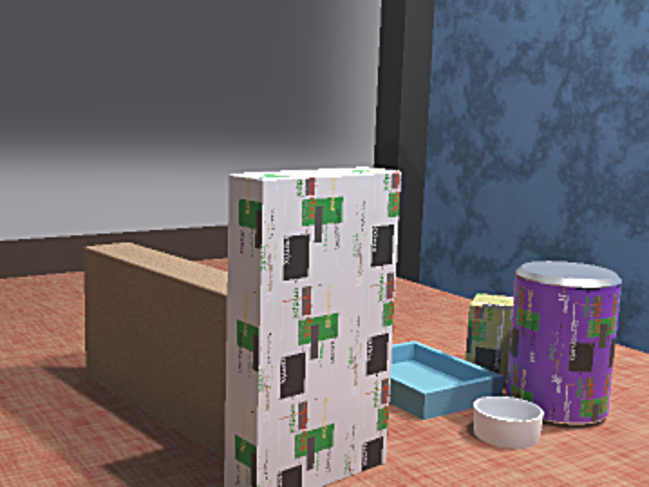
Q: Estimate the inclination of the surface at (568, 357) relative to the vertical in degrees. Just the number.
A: 0
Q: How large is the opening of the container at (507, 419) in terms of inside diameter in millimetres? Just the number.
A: 44
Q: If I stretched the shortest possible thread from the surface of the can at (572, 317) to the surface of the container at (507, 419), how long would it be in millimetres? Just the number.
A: 13
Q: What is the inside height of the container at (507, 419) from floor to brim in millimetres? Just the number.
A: 15
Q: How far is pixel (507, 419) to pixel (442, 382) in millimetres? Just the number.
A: 80
